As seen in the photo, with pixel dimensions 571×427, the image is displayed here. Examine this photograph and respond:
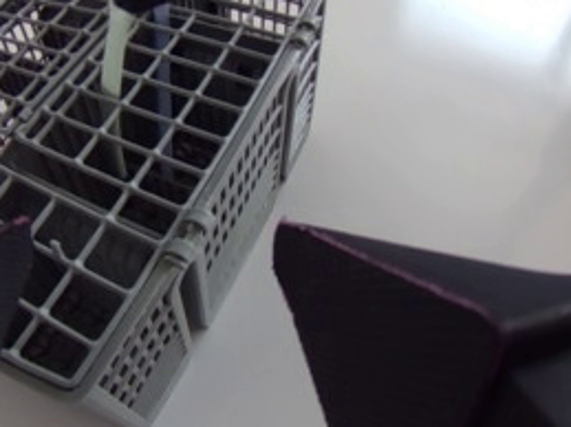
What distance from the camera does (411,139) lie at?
32.1 cm

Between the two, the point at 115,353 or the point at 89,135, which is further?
the point at 89,135

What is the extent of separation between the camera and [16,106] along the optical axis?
0.529 ft

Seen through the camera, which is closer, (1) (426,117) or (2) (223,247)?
(2) (223,247)

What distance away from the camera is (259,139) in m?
0.185

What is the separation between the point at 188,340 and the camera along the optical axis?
0.225 meters

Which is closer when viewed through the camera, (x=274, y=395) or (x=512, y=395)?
(x=512, y=395)

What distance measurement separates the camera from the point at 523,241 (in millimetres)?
285

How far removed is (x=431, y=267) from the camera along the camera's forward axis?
0.238ft

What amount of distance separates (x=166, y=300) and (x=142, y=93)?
0.073 m

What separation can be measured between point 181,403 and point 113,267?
0.388 feet

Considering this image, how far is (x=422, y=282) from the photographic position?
6.5 centimetres

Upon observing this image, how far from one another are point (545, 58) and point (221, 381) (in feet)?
1.163

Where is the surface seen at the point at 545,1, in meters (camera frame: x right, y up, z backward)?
(0.275, 0.188, -0.423)

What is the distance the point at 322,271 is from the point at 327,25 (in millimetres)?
330

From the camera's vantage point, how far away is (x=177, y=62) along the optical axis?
174 mm

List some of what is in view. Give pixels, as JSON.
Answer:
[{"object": "pale green utensil", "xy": [115, 51]}]

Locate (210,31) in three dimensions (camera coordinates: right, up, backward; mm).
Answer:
(-28, 72, -186)
